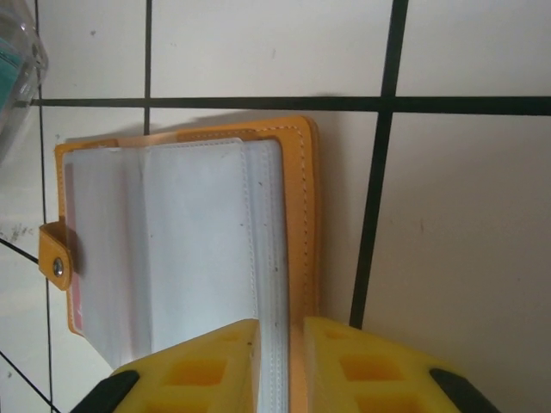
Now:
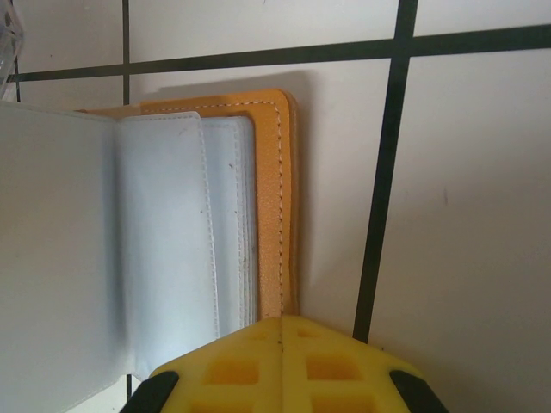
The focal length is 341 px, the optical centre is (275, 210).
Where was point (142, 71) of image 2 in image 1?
[162, 106]
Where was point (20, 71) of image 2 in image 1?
[43, 97]
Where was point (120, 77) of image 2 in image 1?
[142, 108]
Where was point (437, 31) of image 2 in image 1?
[414, 94]
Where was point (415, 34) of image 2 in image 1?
[397, 95]
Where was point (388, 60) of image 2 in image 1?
[376, 113]
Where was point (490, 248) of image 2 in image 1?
[456, 266]
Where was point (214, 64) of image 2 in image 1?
[229, 105]
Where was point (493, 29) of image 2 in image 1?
[456, 96]
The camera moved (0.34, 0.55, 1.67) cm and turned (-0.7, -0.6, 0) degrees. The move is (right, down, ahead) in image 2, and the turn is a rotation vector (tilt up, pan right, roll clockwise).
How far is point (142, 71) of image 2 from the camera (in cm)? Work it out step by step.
Same point in image 1: (162, 106)
Lens distortion: small
Corrected for the turn = (162, 106) rotated by (0.7, 0.6, 0) degrees = (166, 102)
Parallax in y = 102 - 71 = 31 px
Pixels from centre = 102 - 210 = -108 px
Depth = (focal length × move down - pixels from centre × move ahead) / parallax = (341 × 0.55 - (-108) × 1.67) / 31 = (187.55 - (-180.36)) / 31 = 367.91 / 31 = 11.9 cm
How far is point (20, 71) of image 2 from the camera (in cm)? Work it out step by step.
Same point in image 1: (43, 97)
Lens distortion: small
Corrected for the turn = (43, 97) rotated by (0.7, 0.6, 0) degrees = (47, 93)
Parallax in x = 47 - 20 = 27 px
Pixels from centre = 47 - 275 = -228 px
Depth = (focal length × move right - pixels from centre × move ahead) / parallax = (341 × 0.34 - (-228) × 1.67) / 27 = (115.94 - (-380.76)) / 27 = 496.7 / 27 = 18.4 cm
